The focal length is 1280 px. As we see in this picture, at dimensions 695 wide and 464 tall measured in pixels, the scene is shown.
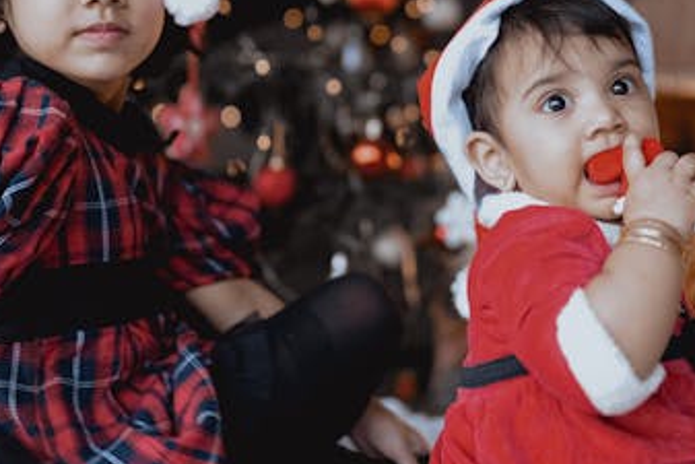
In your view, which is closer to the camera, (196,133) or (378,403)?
(378,403)

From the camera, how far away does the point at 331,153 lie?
249 centimetres

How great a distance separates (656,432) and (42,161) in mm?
561

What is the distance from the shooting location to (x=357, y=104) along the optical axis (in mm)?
2435

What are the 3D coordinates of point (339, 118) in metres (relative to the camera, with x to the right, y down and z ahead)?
(-0.02, -0.22, 2.45)

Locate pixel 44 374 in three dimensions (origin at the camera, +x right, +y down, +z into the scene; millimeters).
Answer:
(-280, 131, 1210)

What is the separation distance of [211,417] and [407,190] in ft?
4.17

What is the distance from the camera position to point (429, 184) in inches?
99.3

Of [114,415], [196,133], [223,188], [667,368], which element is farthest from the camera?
[196,133]

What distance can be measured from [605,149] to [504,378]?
21 centimetres

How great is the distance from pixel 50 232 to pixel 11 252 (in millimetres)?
50

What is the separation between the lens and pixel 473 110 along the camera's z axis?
3.87ft

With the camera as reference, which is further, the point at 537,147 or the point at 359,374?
the point at 359,374

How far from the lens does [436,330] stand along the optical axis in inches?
97.5

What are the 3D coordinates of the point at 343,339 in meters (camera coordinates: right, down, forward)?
(0.00, 0.11, 1.33)

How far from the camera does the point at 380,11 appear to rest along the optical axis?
2.54 m

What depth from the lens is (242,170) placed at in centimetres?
250

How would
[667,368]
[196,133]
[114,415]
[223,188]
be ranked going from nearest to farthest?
[667,368] < [114,415] < [223,188] < [196,133]

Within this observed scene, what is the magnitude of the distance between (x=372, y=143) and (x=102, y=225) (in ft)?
3.75

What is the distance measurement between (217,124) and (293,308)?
49.5 inches

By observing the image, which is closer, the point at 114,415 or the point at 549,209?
the point at 549,209

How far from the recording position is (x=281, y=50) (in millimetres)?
2542

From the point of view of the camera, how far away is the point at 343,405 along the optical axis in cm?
136
